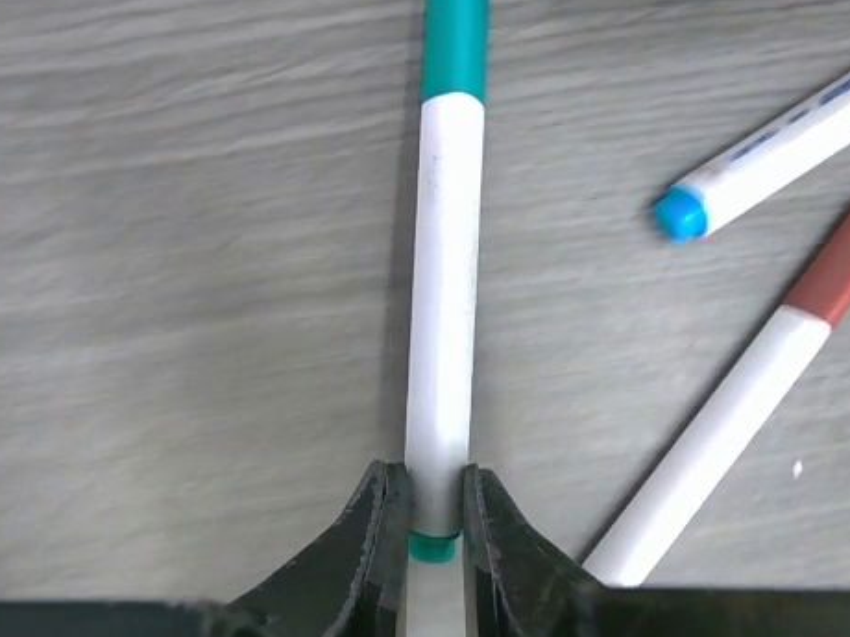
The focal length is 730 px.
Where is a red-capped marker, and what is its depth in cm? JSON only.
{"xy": [791, 336], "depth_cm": 15.8}
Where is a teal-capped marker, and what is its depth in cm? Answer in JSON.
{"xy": [455, 13], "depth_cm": 13.9}
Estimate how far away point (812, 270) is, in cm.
16.1
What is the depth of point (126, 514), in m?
0.158
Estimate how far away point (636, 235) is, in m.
0.159
